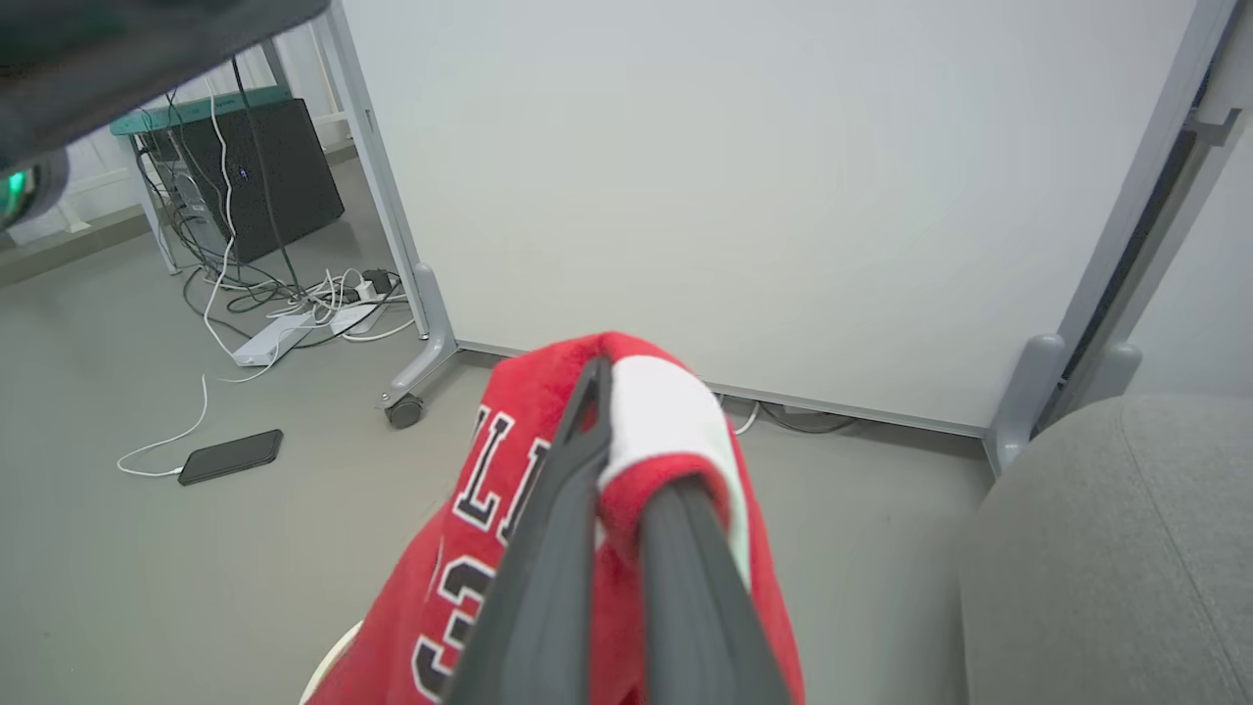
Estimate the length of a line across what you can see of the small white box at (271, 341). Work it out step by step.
Physical span ≈ 20.1 cm
Endpoints: (242, 366), (308, 313)
Span in the image = √((308 - 242)² + (366 - 313)²) = 85 px
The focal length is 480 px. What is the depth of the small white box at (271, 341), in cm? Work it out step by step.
Depth = focal length · physical span / span in the image = 480 · 20.1 / 85 = 113.5 cm
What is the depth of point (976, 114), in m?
0.47
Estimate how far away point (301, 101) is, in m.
1.76
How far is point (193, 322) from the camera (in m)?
1.28
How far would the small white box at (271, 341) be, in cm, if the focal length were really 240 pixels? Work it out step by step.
Depth = focal length · physical span / span in the image = 240 · 20.1 / 85 = 56.8 cm
